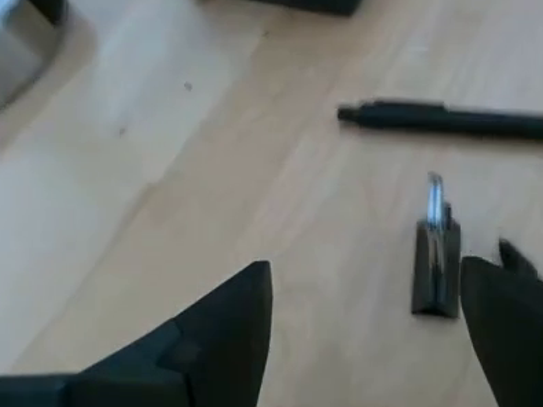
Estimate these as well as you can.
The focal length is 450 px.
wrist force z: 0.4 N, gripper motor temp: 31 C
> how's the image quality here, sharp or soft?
It's soft and a bit blurry, with fairly even lighting.
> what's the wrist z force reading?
0.4 N
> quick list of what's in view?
A black pen, a small black clip-like item with a metal tip, parts of a few dark objects and a silvery item at the edges, and black gripper fingers, over a light wood surface.
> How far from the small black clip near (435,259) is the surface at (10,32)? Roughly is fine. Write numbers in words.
Twenty-four centimetres
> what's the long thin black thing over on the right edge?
It looks like a black pen.
